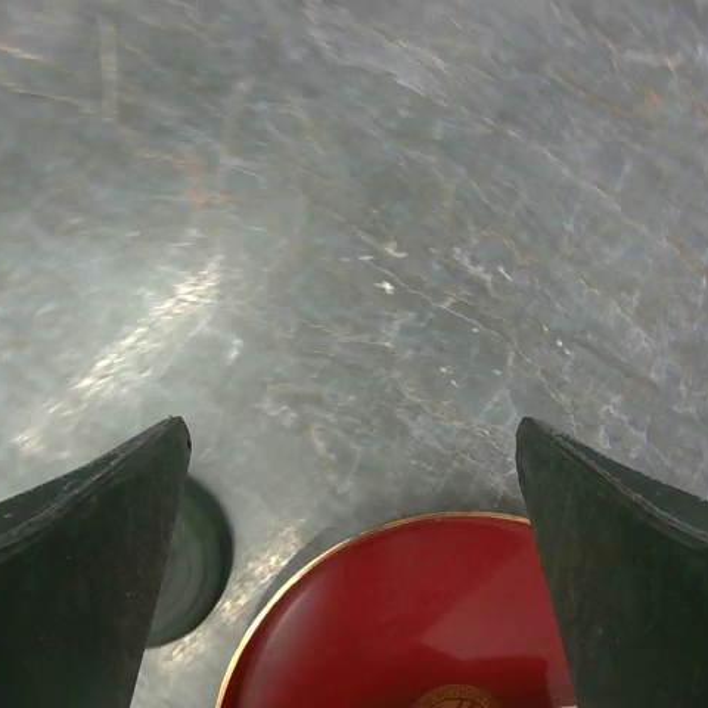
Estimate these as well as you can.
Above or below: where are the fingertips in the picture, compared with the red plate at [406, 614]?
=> above
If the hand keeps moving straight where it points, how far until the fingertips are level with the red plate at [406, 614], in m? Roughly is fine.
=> roughly 0.03 m
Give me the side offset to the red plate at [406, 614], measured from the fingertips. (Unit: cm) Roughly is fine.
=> right: 3 cm
